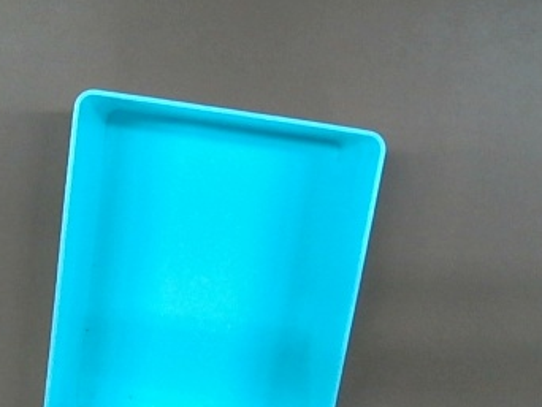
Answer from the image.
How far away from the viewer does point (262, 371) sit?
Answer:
about 588 millimeters
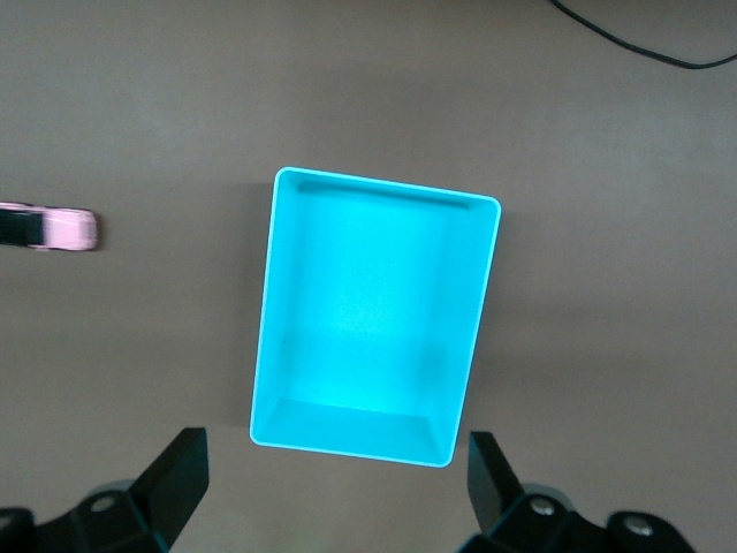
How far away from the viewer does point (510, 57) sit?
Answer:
about 532 millimeters
